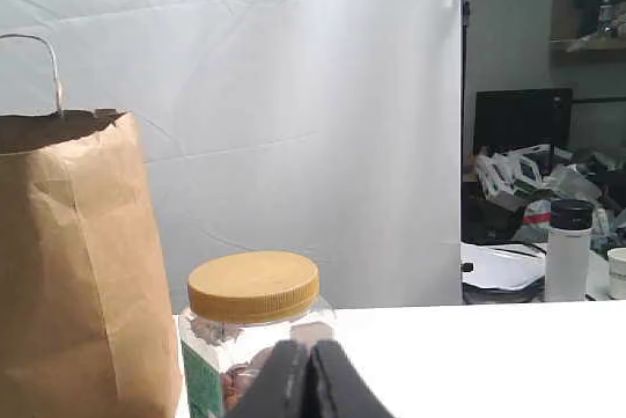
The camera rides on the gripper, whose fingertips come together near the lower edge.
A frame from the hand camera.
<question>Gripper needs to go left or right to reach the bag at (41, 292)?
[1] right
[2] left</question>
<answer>[2]</answer>
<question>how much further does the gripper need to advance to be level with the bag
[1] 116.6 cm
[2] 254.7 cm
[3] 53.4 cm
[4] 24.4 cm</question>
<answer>[4]</answer>
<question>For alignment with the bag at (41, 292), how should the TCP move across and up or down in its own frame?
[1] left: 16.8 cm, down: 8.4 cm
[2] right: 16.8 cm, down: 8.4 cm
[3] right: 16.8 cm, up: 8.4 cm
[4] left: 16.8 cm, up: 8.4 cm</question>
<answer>[1]</answer>
